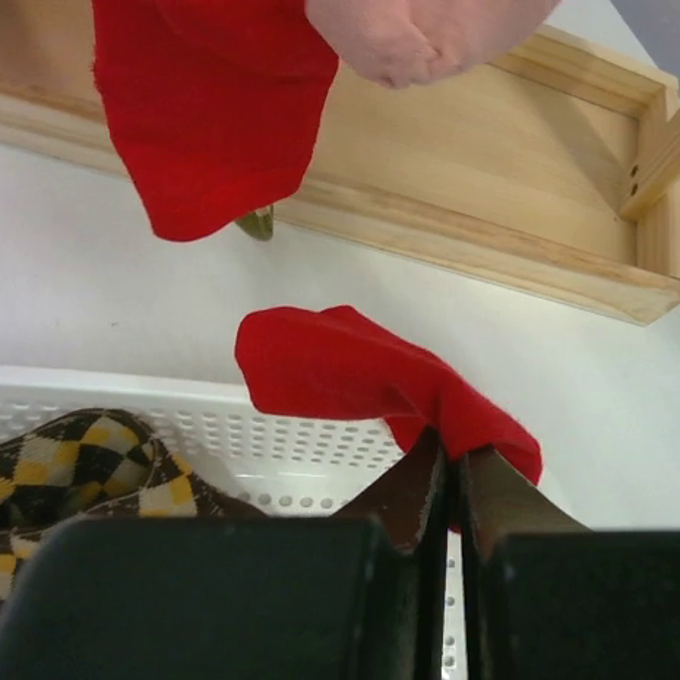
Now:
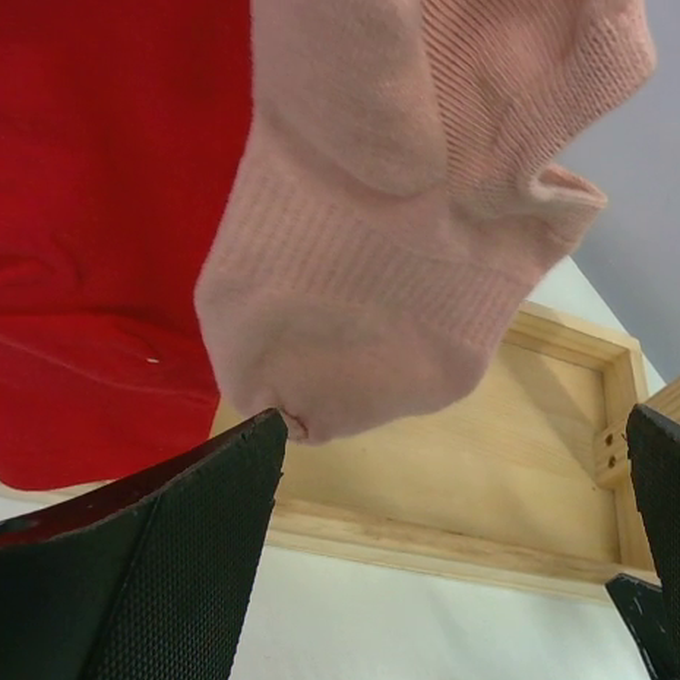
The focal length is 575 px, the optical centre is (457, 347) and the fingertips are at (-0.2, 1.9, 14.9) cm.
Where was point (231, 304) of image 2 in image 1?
out of view
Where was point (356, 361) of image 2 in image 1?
out of view
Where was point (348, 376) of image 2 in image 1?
out of view
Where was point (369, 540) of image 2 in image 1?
[377, 209]
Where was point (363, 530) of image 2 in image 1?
[372, 198]
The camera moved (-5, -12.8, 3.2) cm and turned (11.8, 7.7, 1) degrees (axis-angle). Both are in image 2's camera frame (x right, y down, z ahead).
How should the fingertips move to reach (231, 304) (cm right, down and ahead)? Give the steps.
In image 1: out of view, so can't triangulate
Estimated depth ~ 13.0 cm
Right of the camera = (x - centre x) * depth / focal length = (231 - 457) * 13.0 / 575 = -5.1 cm
Down from the camera = (y - centre y) * depth / focal length = (304 - 347) * 13.0 / 575 = -1.0 cm
Offset = (right, down, depth) - fingertips = (-5.1, -1.0, 13.0) - (-0.2, 1.9, 14.9) = (-4.9, -2.9, -1.9) cm
If I closed now, would that point be between the fingertips? no
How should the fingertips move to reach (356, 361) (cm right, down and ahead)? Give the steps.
In image 1: out of view, so can't triangulate
Estimated depth ~ 14.6 cm
Right of the camera = (x - centre x) * depth / focal length = (356 - 457) * 14.6 / 575 = -2.6 cm
Down from the camera = (y - centre y) * depth / focal length = (361 - 347) * 14.6 / 575 = 0.4 cm
Offset = (right, down, depth) - fingertips = (-2.6, 0.4, 14.6) - (-0.2, 1.9, 14.9) = (-2.4, -1.5, -0.3) cm
If I closed now, would that point be between the fingertips? maybe
